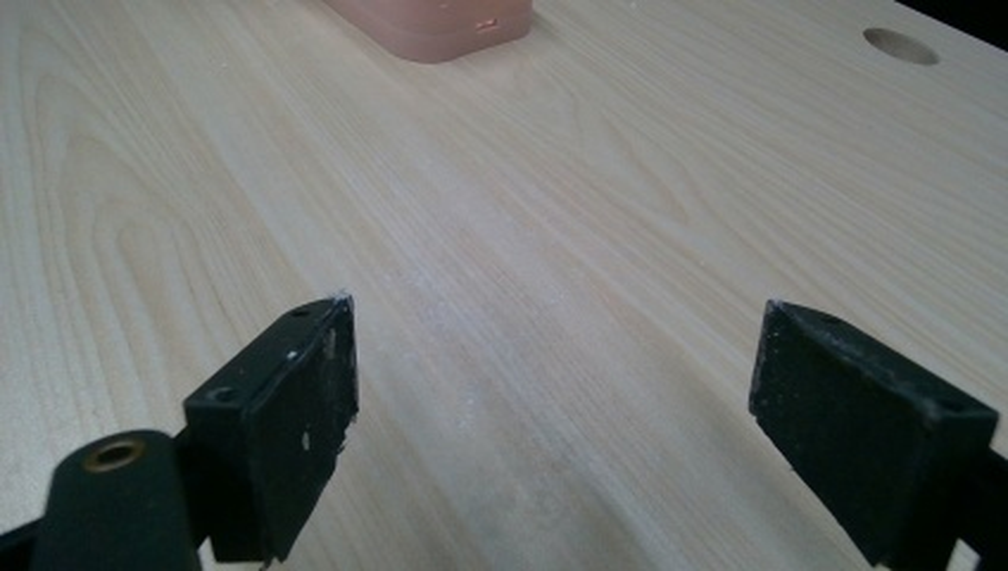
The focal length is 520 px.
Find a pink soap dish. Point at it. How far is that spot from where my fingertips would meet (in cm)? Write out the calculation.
Where the fingertips would meet: at (544, 315), depth: about 11.2 cm
Pink soap dish: at (431, 29), depth: about 23.3 cm
Ahead = object depth - fingertip depth = 23.3 - 11.2 = 12.1 cm
Right of the fingertips: about -4.1 cm
Down from the fingertips: about -12.2 cm
Straight-line distance = sqrt(ahead^2 + right^2 + down^2) = sqrt(12.1^2 + (-4.1)^2 + (-12.2)^2) = 17.7 cm
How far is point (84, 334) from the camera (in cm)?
13.7
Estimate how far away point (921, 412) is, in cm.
6.5
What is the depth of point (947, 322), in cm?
18.4
